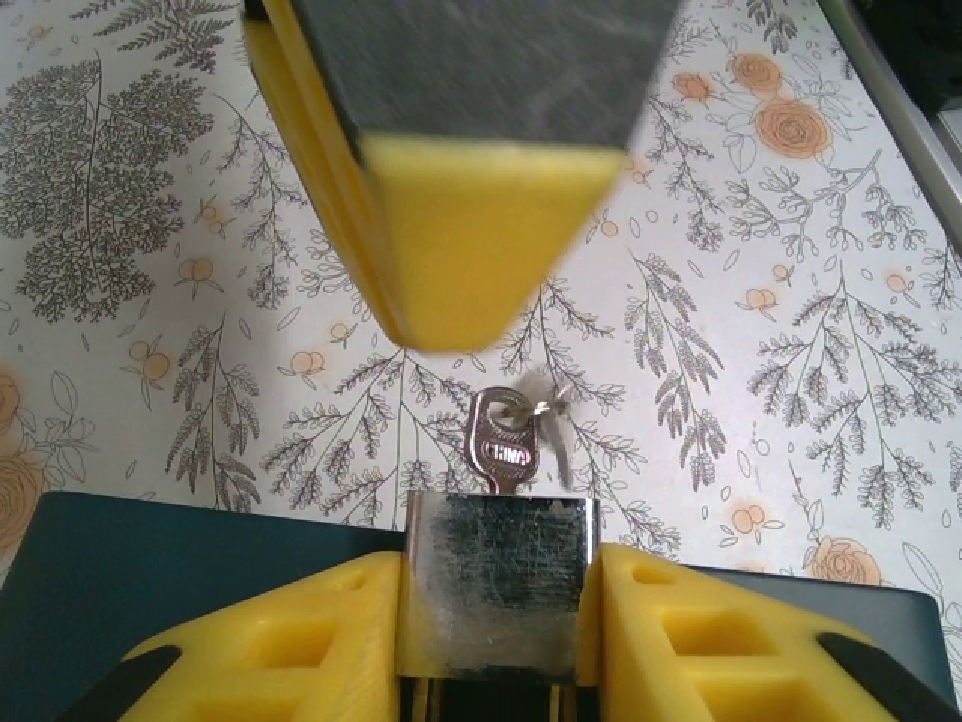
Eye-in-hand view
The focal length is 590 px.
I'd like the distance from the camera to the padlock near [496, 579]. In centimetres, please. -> Approximately 8.3 cm.
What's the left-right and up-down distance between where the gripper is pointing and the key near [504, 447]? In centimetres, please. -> Right: 0.1 cm, then up: 1.6 cm.
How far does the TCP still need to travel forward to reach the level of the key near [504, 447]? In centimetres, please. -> Approximately 1.2 cm.
